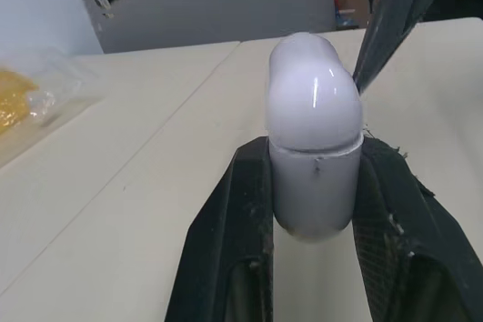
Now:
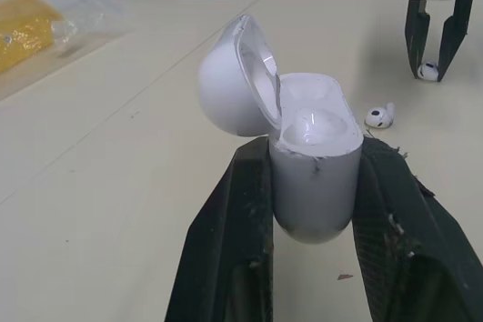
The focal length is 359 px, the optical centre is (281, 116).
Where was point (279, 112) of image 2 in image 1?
moved
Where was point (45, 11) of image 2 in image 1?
[21, 84]
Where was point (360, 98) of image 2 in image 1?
hidden
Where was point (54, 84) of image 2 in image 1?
[37, 158]
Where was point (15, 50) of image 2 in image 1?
out of view
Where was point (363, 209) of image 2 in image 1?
on the gripper
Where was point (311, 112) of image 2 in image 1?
moved
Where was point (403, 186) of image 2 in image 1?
on the gripper
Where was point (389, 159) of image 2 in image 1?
on the gripper
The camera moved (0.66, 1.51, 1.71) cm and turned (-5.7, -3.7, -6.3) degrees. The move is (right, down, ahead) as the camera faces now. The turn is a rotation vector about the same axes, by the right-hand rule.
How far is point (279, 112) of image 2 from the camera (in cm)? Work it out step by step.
Same point in image 1: it moved, so can't triangulate
Depth by eye ≈ 8.1 cm
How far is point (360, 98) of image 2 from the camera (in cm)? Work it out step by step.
Same point in image 1: hidden, so can't triangulate
Depth by eye ≈ 29.9 cm
